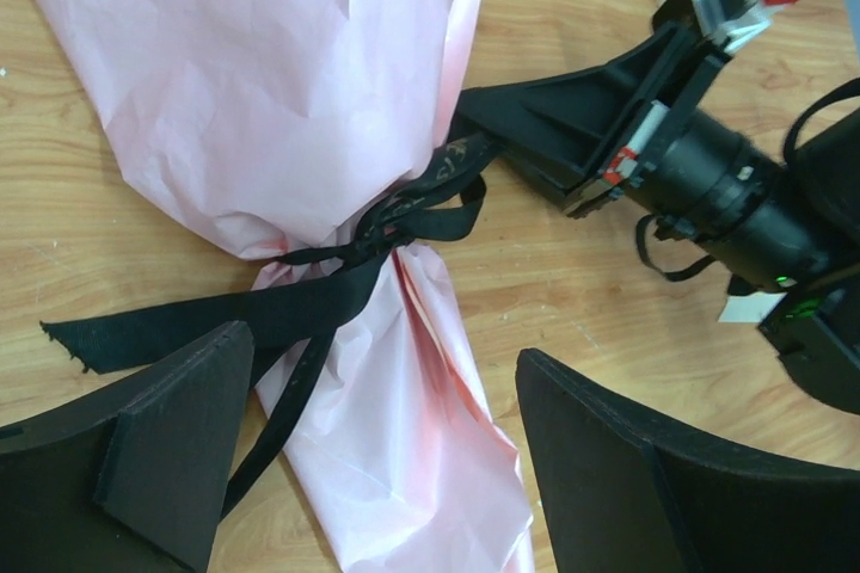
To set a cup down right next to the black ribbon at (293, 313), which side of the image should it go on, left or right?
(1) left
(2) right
(1) left
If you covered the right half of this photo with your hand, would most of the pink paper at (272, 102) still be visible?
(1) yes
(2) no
(1) yes
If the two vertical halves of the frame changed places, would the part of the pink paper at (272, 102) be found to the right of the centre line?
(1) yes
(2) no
(1) yes
